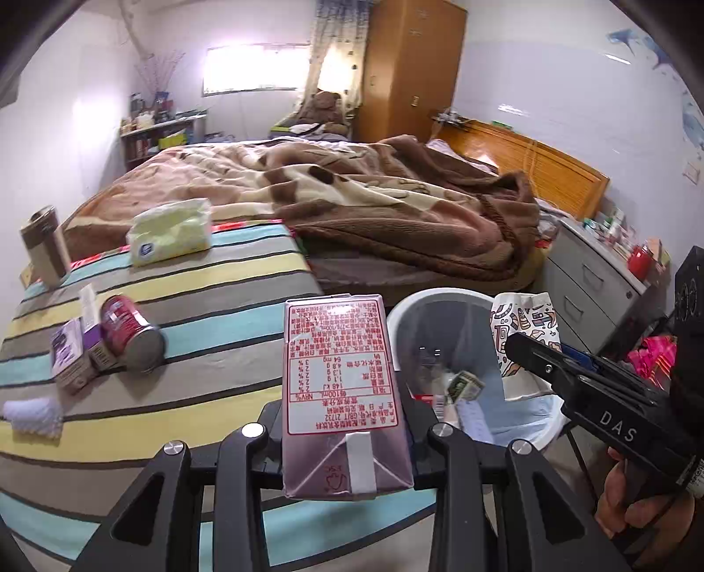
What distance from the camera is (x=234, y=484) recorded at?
53mm

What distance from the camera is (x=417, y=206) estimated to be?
2.481 feet

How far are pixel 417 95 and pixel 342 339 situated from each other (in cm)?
220.1

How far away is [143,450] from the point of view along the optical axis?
0.493 feet

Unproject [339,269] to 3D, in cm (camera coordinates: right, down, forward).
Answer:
(-2.1, -8.1, 56.2)

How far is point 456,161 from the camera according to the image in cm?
93.3

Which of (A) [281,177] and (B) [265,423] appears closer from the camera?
(B) [265,423]

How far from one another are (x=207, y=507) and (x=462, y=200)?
100.4 centimetres

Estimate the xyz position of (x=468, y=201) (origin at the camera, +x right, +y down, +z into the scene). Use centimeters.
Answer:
(41.5, -37.2, 82.6)

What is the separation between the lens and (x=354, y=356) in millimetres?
91

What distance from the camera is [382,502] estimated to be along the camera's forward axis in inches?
6.26

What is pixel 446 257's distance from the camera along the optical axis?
0.618m

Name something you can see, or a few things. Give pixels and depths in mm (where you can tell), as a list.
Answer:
- bed (352,194): 700 mm
- striped tabletop (211,308): 278 mm
- red can (132,335): 178 mm
- drink carton (341,387): 84 mm
- tissue pack (170,231): 327 mm
- brown tumbler (44,247)

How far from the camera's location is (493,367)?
0.361 metres

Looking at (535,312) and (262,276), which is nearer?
(535,312)

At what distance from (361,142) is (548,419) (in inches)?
99.93

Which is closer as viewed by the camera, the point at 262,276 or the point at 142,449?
the point at 142,449

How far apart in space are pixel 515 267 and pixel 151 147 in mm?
2660
